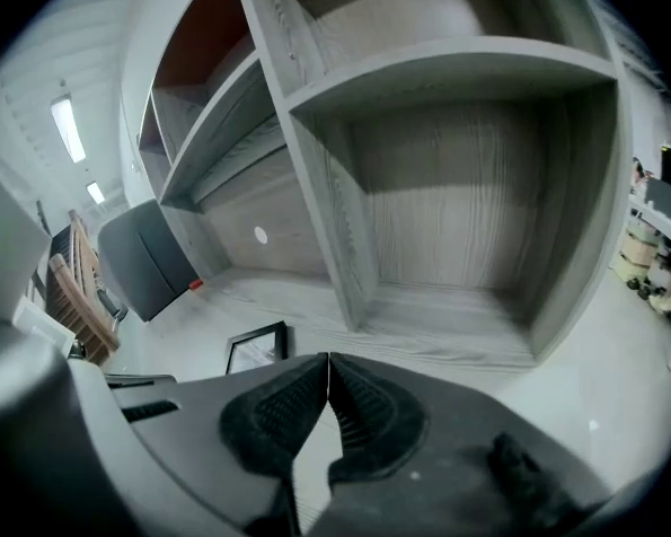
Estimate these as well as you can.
Is the separation between point [243, 334] and the camera under 10 centimeters?
No.
Guess how far point [354, 254] is from the lens. Use cm. Leave out the unit.
22
In this picture, how far from the camera is point [385, 357], in cm? Leave out the unit.
19
Is point [284, 115] further back in the scene than point [415, 246]?
No.
Camera-to-point [249, 291] range, in cm? Leave out the unit.
41
I'd like to know the distance between point [274, 199] and point [243, 334]. Use cm. Leave out the unit.
28
Estimate depth: point [274, 199]. Use cm. Leave out the unit.
33
